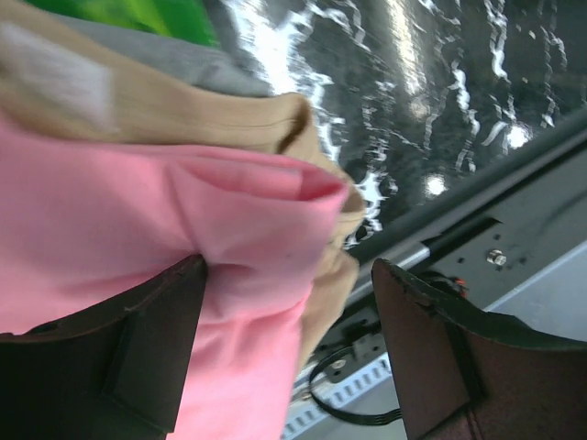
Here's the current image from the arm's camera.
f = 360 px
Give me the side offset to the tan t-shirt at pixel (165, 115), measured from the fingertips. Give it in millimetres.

left by 46 millimetres

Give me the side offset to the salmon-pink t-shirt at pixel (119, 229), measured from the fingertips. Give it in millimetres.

left by 62 millimetres

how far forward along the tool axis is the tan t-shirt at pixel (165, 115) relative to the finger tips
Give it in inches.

~1.3 inches

